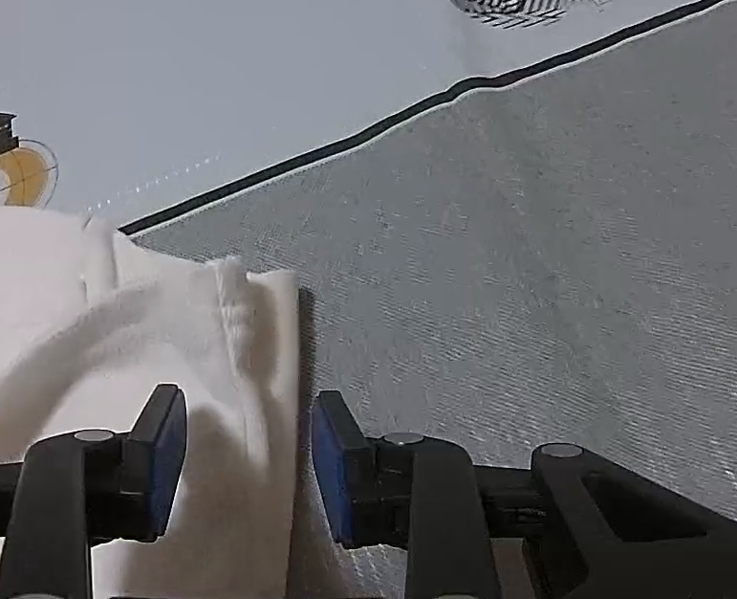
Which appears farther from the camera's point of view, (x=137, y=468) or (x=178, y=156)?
(x=178, y=156)

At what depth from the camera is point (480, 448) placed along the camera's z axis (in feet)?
0.666

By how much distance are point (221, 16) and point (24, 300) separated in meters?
0.157

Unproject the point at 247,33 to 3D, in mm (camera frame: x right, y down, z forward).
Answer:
(-49, -112, 283)

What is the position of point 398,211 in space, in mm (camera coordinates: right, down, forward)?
(10, -29, 238)

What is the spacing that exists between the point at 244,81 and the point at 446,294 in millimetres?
121

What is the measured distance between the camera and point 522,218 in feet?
0.762

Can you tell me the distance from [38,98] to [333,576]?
24.2cm

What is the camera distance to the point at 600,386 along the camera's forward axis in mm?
206

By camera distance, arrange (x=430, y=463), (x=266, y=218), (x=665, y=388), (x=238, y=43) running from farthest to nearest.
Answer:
(x=238, y=43) → (x=266, y=218) → (x=665, y=388) → (x=430, y=463)

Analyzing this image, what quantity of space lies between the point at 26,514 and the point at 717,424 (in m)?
0.190

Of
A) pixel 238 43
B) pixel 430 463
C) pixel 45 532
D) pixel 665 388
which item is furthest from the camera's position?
pixel 238 43

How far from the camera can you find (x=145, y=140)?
26.5 cm

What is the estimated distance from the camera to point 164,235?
24.6 centimetres

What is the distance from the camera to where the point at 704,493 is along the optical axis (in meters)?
0.188

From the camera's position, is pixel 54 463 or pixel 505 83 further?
pixel 505 83

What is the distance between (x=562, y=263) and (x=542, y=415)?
0.050m

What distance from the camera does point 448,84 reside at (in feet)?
0.849

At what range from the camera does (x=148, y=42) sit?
29.0 cm

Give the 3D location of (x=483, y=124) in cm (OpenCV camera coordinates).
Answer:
(4.2, -6.1, 24.9)

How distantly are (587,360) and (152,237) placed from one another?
0.153 metres

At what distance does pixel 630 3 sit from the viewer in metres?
0.267

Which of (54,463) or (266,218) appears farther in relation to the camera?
(266,218)
